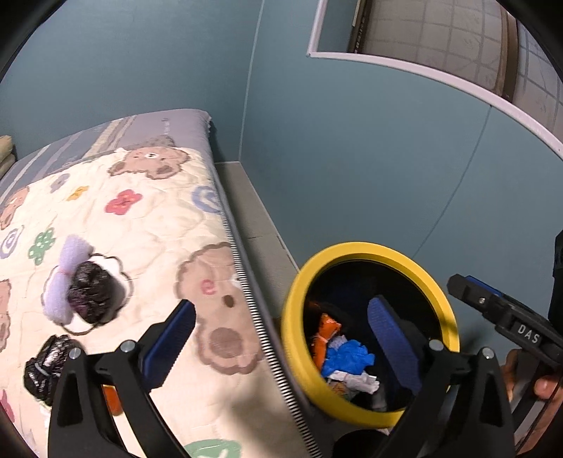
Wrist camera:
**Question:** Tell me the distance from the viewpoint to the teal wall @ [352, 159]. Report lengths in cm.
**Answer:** 54.9 centimetres.

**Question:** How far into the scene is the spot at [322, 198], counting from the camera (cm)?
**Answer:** 71.9 centimetres.

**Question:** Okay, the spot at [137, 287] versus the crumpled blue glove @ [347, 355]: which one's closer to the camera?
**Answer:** The spot at [137, 287].

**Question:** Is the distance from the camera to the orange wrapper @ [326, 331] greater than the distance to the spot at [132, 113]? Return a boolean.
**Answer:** False

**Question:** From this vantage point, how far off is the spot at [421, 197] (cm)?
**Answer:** 37.4 centimetres.

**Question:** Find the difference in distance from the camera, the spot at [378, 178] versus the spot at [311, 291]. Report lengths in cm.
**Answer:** 19.3 centimetres.

